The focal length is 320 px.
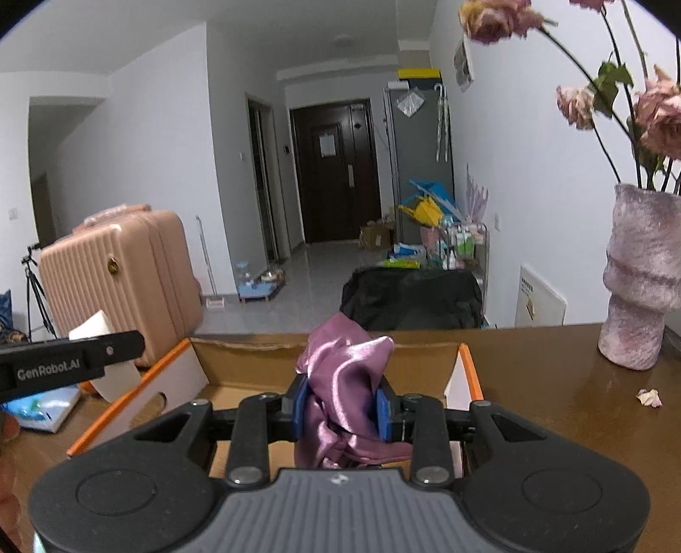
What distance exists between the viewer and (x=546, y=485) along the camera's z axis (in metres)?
0.04

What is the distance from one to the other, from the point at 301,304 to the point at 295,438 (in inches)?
102.74

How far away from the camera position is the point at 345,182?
4.51 m

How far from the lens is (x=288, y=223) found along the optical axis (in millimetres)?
4119

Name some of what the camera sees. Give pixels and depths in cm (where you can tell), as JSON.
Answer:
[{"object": "fuzzy purple vase", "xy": [639, 279]}, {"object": "fallen petal", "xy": [650, 396]}, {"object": "bunched pink satin cloth", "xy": [340, 384], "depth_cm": 11.3}, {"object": "black bag", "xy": [412, 298], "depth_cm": 109.9}, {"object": "brown bench", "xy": [553, 391], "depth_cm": 29.1}, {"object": "open cardboard box", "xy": [237, 365], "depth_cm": 36.2}]

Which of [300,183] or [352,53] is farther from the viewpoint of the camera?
[300,183]

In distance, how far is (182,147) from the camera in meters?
2.40

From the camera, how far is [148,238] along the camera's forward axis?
0.39m

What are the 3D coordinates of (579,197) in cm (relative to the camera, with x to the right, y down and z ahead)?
(70.1, -25.4, 72.6)

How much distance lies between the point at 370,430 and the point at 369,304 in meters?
1.05

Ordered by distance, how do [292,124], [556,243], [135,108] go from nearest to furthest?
[556,243], [135,108], [292,124]

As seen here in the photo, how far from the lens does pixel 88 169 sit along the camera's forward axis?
2.55m

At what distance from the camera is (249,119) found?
10.068 feet

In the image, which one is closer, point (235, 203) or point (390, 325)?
point (390, 325)

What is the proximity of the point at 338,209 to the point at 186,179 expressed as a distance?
99.78 inches

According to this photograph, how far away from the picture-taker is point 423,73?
2457 mm

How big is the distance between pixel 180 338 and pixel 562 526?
0.51 metres

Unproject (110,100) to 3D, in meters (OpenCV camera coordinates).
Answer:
(-2.393, -1.938, 2.291)
